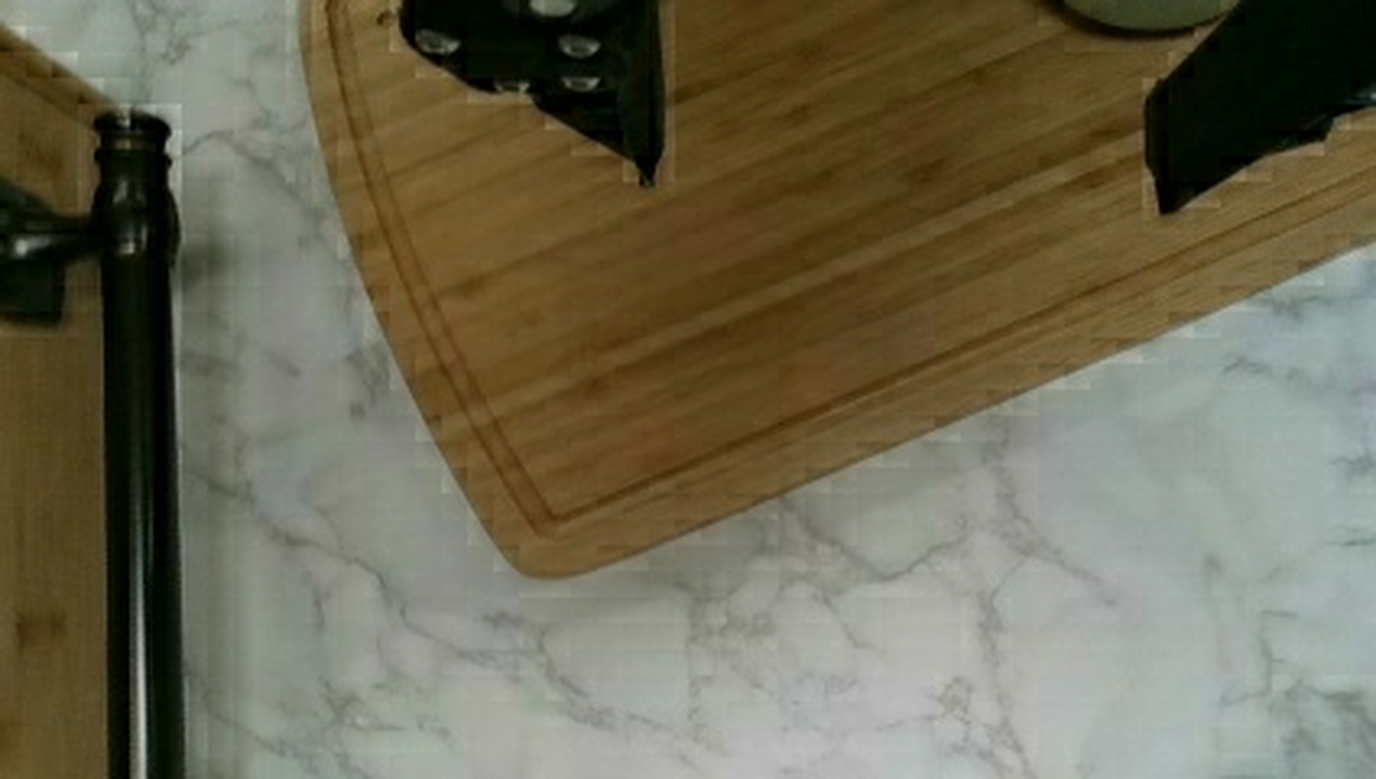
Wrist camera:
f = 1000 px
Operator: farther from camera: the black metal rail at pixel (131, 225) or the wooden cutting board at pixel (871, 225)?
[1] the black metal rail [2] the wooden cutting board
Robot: 2
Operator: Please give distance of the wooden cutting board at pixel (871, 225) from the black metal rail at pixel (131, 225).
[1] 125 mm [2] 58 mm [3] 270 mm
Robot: 3
